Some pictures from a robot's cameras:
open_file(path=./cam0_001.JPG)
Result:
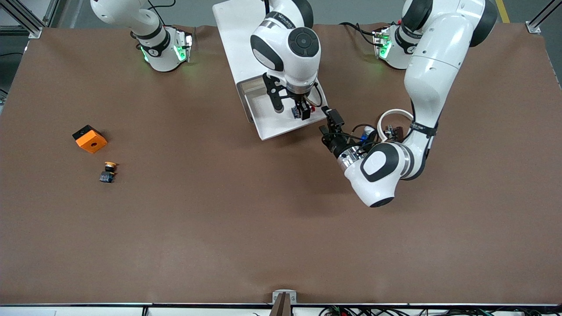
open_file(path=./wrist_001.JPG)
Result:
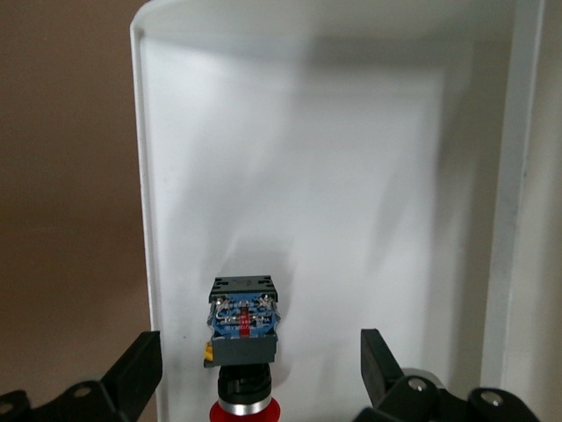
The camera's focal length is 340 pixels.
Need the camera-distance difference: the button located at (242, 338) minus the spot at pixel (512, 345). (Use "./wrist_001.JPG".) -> Roughly -0.043 m
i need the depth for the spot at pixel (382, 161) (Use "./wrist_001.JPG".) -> Roughly 0.201 m
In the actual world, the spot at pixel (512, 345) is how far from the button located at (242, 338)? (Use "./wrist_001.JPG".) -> Roughly 0.175 m
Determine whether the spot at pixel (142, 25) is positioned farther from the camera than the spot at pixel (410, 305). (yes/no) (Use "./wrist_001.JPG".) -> No
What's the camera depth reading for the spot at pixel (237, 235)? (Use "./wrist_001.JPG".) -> Roughly 0.197 m
